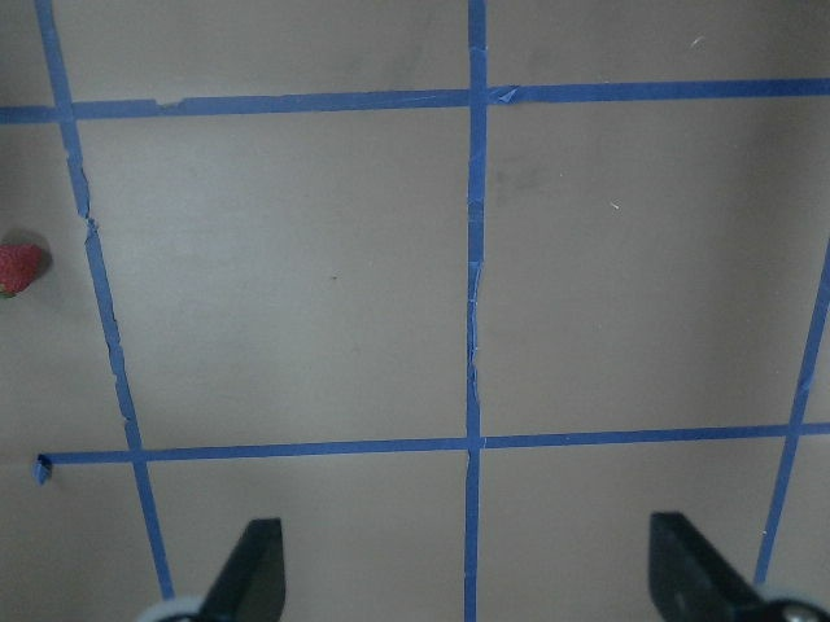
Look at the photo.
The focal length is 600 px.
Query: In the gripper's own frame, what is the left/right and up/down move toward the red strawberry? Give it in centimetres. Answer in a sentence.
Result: To face the red strawberry head-on, the hand should translate 25.5 cm left and 6.9 cm up.
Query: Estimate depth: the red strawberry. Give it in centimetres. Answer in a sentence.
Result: The scene depth at the red strawberry is 36.2 cm.
